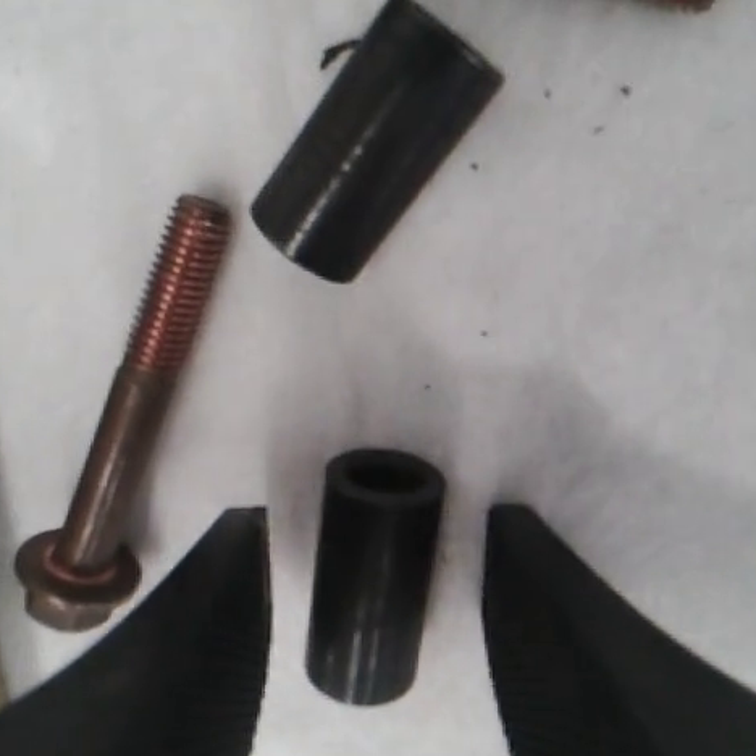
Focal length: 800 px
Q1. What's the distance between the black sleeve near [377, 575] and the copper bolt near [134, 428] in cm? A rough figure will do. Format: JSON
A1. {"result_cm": 4}

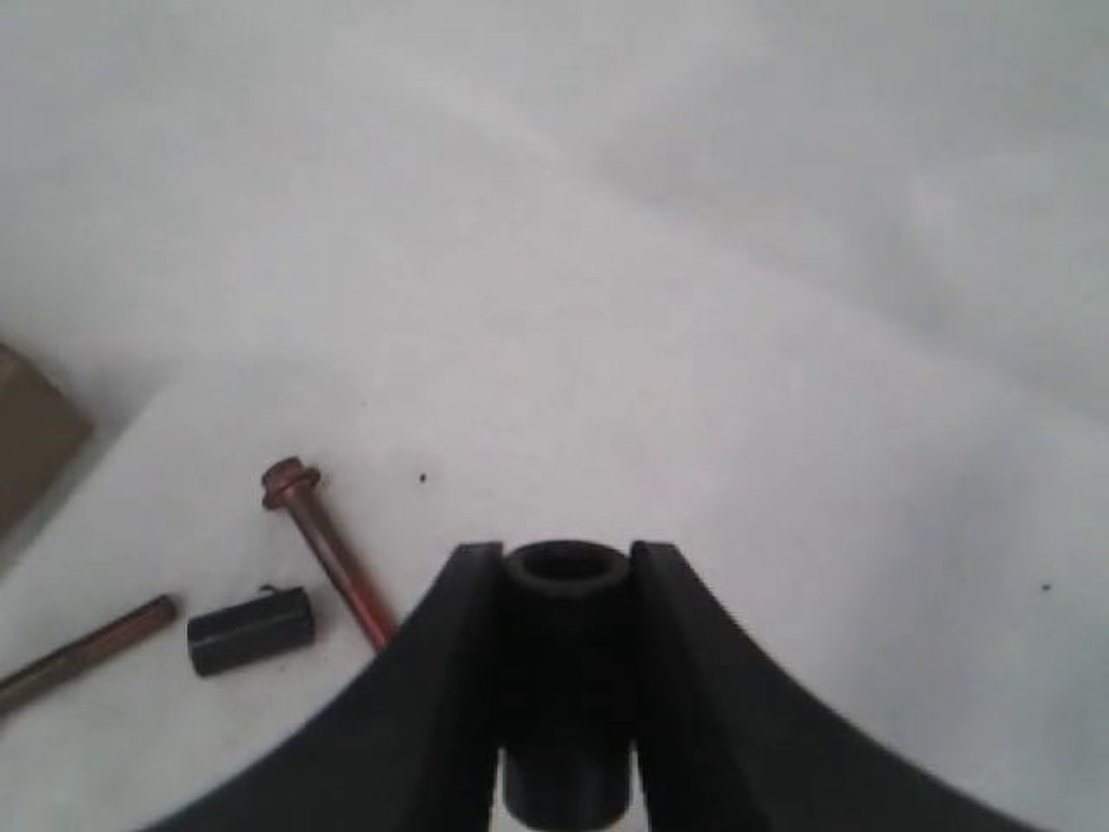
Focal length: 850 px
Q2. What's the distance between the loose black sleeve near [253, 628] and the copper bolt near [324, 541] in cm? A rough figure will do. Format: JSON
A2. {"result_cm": 3}

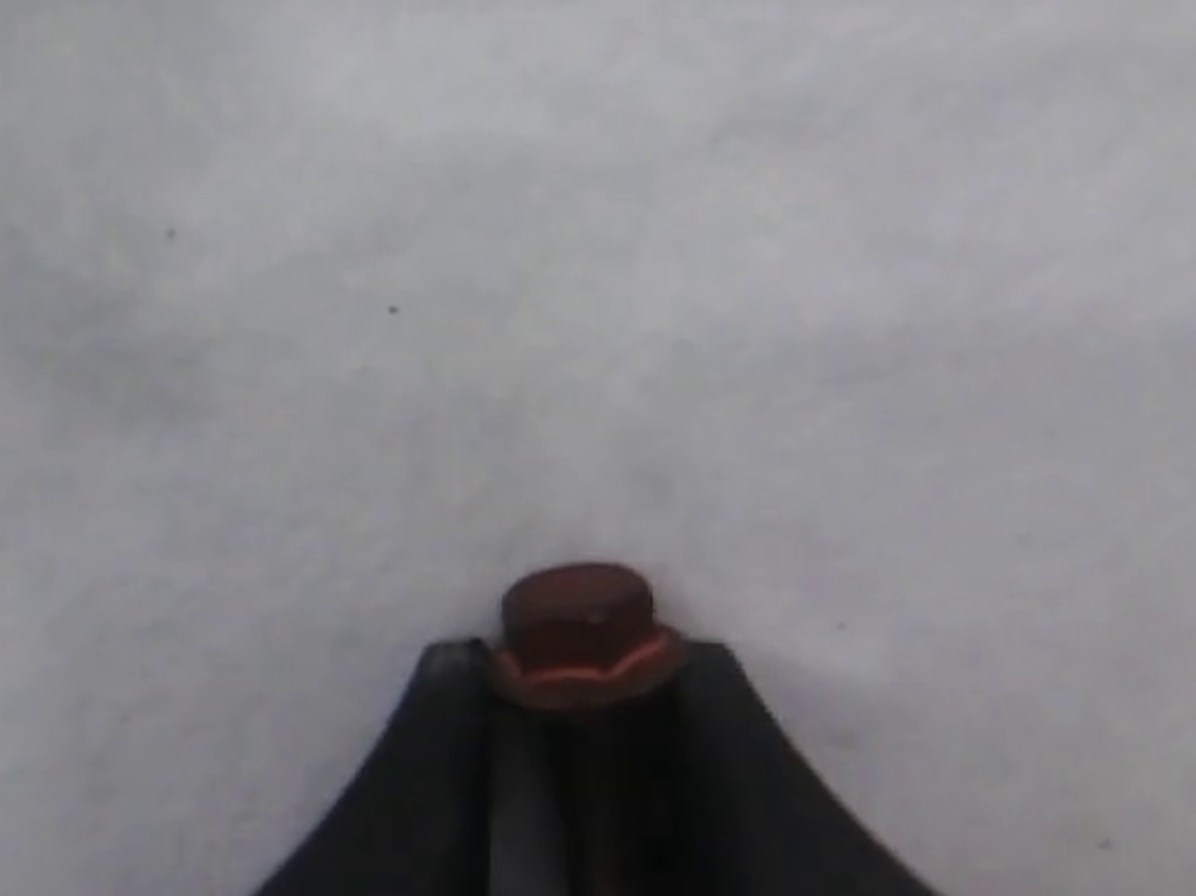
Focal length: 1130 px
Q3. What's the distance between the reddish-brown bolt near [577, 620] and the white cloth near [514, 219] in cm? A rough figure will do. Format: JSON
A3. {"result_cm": 4}

